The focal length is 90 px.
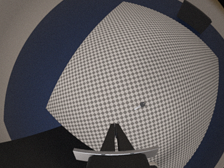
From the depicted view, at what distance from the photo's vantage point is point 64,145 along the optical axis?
434mm

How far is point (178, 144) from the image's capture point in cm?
25.9

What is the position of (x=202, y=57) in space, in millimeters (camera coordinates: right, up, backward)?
(570, 174, -318)

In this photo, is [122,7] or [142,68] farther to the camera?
[122,7]

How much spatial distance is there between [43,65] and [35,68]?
344 millimetres

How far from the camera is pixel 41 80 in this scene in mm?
1467

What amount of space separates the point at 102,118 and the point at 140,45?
36.8 centimetres

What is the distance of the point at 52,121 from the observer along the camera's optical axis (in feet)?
4.148

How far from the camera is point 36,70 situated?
5.097ft

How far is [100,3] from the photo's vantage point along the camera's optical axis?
5.691 feet

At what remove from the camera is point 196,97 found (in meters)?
0.290

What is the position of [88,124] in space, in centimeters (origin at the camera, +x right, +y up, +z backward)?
(-10.0, -17.2, -33.5)

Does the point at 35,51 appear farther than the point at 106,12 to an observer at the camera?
Yes

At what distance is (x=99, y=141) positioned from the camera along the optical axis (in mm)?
315

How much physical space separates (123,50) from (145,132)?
373 millimetres

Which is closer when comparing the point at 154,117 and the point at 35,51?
the point at 154,117

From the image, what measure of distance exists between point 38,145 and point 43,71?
5.797 ft

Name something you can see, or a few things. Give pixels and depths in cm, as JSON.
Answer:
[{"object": "key", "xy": [141, 105], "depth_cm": 32.1}]
